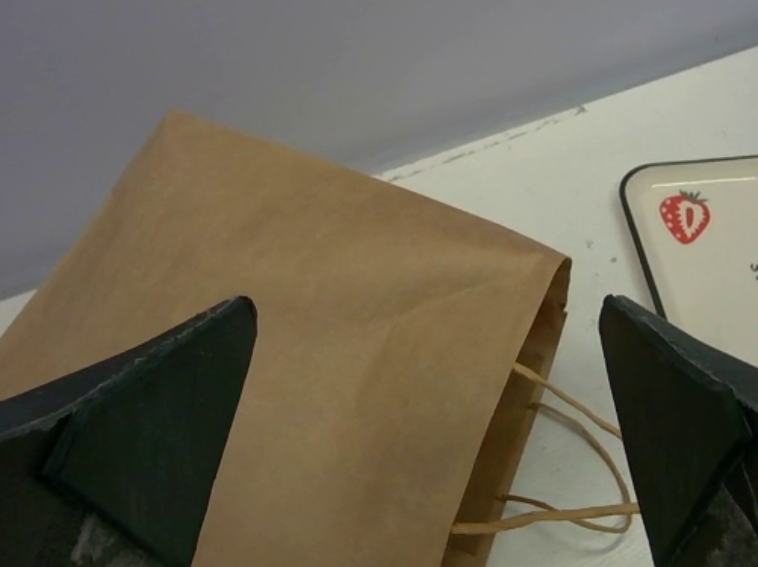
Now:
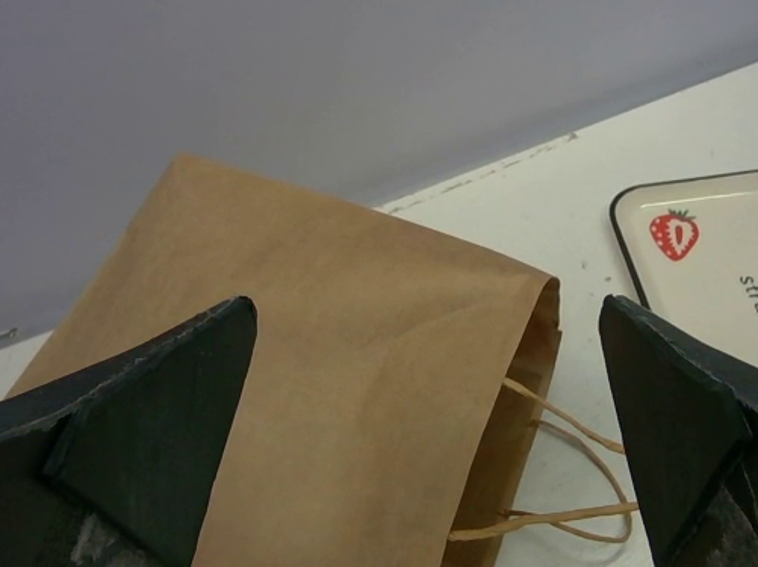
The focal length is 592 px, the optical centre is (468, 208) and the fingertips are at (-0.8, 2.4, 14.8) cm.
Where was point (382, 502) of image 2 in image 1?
[381, 490]
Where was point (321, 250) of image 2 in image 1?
[321, 219]
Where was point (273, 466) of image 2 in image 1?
[265, 446]
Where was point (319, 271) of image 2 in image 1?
[319, 242]
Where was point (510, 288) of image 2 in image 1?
[522, 267]
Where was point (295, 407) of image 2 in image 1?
[290, 385]
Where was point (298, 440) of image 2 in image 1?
[292, 420]
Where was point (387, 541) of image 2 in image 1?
[386, 530]
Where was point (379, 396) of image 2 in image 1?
[379, 377]
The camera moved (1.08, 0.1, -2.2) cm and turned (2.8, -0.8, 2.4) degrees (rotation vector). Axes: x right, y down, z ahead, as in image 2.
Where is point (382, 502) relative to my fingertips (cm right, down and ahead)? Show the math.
In image 1: (381, 490)
Lens distortion: small
Without the rotation = (381, 490) rotated by (-2.8, 0.8, -2.4) degrees = (400, 529)
Disparity in y = 529 - 502 = 27 px
Pixels from centre = 529 - 208 = 321 px
Depth = (focal length * move down - pixels from centre * move ahead) / disparity = (592 * 0.1 - 321 * (-2.2)) / 27 = (59.2 - (-706.2)) / 27 = 765.4 / 27 = 28.3 cm
Right of the camera ~ -4.2 cm
Down from the camera ~ 14.2 cm
Offset = (right, down, depth) - fingertips = (-4.2, 14.2, 28.3) - (-0.8, 2.4, 14.8) = (-3.4, 11.8, 13.5) cm
Would the fingertips close on that exact spot? no
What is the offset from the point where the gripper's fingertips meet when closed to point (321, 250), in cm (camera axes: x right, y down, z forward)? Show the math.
In image 1: (321, 219)
Lens distortion: small, but the point shifts too little to triangulate reliably
Depth ~ 37.9 cm
Right of the camera = (x - centre x) * depth / focal length = (321 - 468) * 37.9 / 592 = -9.4 cm
Down from the camera = (y - centre y) * depth / focal length = (250 - 208) * 37.9 / 592 = 2.7 cm
Offset = (right, down, depth) - fingertips = (-9.4, 2.7, 37.9) - (-0.8, 2.4, 14.8) = (-8.6, 0.3, 23.1) cm
Would the fingertips close on that exact spot? no
